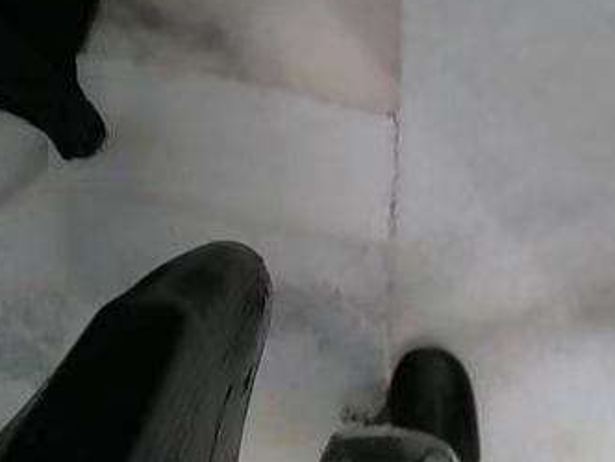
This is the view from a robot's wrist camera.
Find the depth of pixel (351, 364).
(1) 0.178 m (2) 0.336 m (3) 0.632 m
(3) 0.632 m
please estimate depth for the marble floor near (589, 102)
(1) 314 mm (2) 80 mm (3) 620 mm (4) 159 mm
(3) 620 mm
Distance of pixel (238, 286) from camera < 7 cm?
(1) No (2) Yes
(1) No
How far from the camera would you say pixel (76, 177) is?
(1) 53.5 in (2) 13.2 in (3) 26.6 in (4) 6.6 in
(3) 26.6 in
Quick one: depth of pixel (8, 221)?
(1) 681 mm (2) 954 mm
(1) 681 mm
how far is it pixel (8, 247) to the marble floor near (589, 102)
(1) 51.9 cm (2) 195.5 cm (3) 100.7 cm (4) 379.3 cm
(1) 51.9 cm
